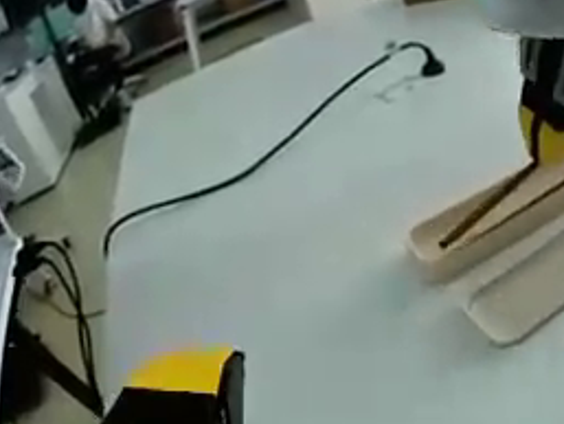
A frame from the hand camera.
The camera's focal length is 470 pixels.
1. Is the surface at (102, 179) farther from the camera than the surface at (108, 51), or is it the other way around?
The surface at (108, 51).
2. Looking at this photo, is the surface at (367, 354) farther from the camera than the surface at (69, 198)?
no
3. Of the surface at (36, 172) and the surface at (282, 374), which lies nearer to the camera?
Pretty sure it's the surface at (282, 374).
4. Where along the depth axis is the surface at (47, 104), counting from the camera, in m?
About 3.69 m.
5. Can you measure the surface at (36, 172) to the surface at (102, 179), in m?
Best guess: 0.69 m.
